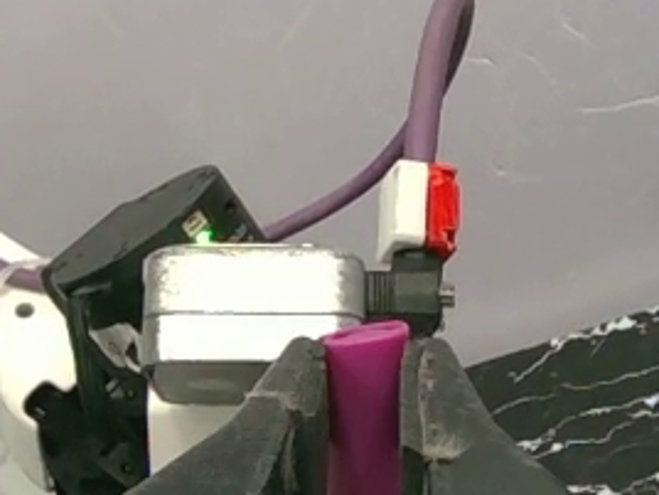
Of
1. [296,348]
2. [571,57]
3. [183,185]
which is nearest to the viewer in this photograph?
[296,348]

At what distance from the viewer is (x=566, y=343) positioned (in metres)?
0.757

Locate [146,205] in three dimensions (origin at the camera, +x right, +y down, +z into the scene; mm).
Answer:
(-52, -12, 316)

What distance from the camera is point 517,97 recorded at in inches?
28.18

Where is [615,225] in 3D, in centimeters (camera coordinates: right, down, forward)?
(21.0, -1.6, 76.3)

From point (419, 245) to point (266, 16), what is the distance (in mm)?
504

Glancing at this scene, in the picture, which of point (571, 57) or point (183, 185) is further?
point (571, 57)

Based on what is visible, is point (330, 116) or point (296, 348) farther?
point (330, 116)

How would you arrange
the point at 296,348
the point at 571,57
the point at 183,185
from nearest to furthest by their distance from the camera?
the point at 296,348, the point at 183,185, the point at 571,57

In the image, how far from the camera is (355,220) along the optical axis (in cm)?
76.6

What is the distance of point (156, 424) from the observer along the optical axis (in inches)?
9.29

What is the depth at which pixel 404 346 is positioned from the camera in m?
0.138

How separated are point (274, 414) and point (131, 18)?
62.4 cm

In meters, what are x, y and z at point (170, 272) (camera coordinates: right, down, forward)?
(-0.030, 0.005, 0.206)

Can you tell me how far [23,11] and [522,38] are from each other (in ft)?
1.061

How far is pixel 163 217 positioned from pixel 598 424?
0.464m

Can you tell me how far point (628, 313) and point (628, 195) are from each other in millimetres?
86

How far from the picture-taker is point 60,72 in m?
0.721

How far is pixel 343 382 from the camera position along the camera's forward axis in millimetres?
142

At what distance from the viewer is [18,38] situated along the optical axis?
710 mm

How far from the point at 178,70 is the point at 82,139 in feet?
0.283

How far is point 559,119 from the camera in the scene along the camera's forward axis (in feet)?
2.371
